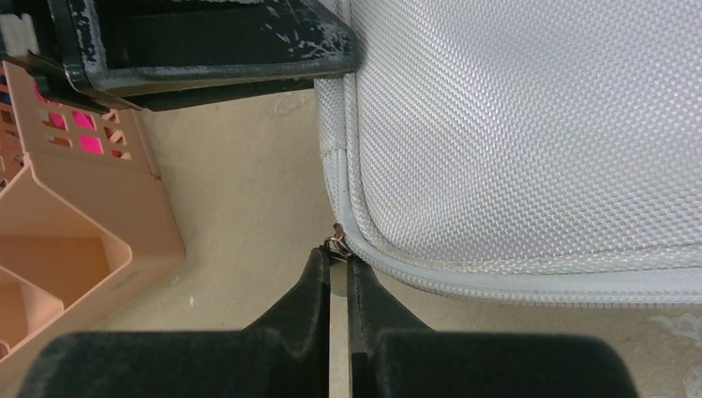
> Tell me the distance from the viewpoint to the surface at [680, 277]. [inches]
It's roughly 3.5 in from the lens.
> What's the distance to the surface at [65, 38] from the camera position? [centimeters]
Close to 9.9 cm.
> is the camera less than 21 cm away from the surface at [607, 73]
yes
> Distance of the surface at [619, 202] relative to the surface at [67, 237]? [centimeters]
Straight line: 34.4 cm.
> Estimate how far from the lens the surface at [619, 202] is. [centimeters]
Estimated at 9.4 cm.
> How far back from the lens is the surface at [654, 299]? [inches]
About 3.5 in from the camera.
